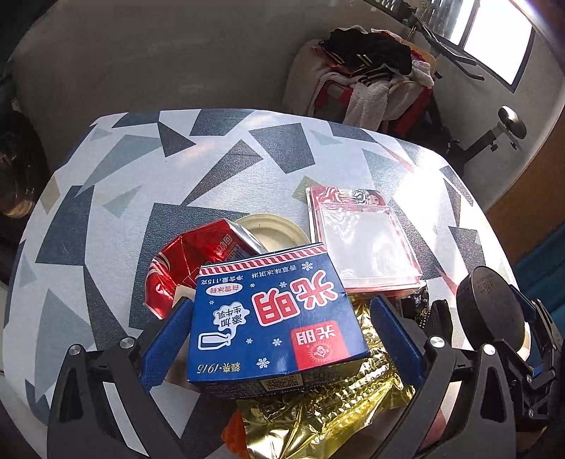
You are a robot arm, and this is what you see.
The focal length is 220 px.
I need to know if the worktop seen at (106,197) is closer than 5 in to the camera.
No.
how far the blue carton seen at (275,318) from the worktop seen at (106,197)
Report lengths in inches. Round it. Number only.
11
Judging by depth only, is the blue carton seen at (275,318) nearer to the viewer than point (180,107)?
Yes.
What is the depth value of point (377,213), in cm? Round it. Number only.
24
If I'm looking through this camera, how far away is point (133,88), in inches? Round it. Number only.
24
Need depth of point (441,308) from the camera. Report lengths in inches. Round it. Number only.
6
